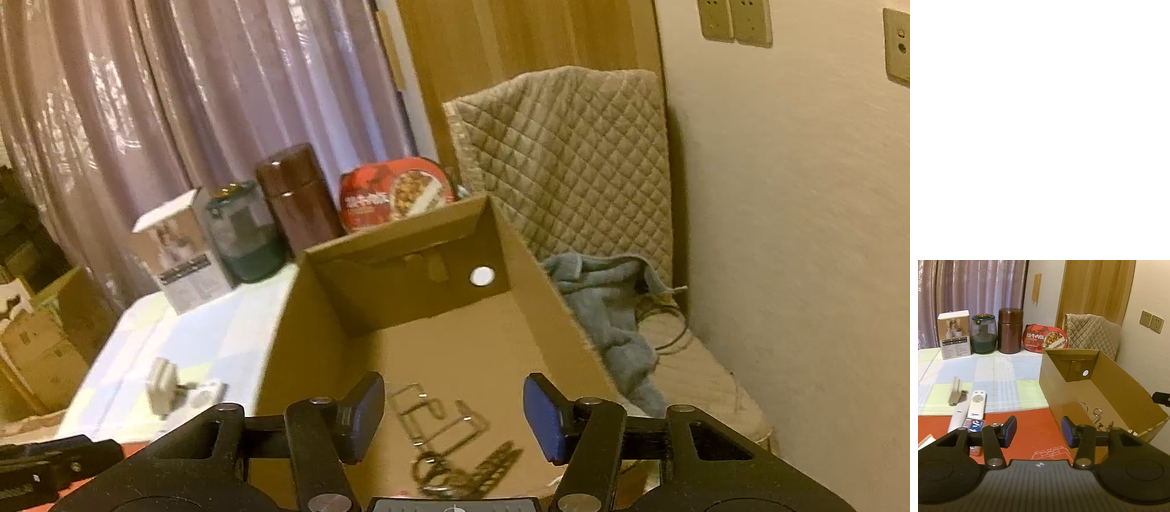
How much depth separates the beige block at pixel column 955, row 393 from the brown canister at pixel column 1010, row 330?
The range offset of the brown canister at pixel column 1010, row 330 beyond the beige block at pixel column 955, row 393 is 0.245 metres.
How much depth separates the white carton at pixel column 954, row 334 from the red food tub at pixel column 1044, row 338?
The range offset of the red food tub at pixel column 1044, row 338 beyond the white carton at pixel column 954, row 334 is 0.163 metres.
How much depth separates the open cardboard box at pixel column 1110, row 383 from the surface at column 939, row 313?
The range offset of the surface at column 939, row 313 beyond the open cardboard box at pixel column 1110, row 383 is 0.574 metres.
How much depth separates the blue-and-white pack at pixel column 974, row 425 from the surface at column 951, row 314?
The range offset of the surface at column 951, row 314 beyond the blue-and-white pack at pixel column 974, row 425 is 0.180 metres.
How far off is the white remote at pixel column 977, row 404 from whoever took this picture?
The white remote at pixel column 977, row 404 appears at a camera distance of 0.378 metres.
